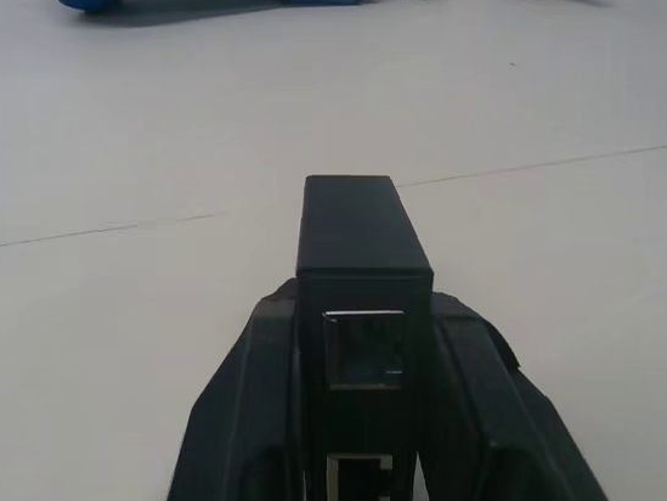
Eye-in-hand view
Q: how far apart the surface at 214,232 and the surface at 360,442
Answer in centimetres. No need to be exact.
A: About 10cm.
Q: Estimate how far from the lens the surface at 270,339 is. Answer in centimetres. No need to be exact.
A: About 7cm.
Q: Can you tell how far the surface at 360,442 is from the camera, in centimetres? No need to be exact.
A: About 8cm.
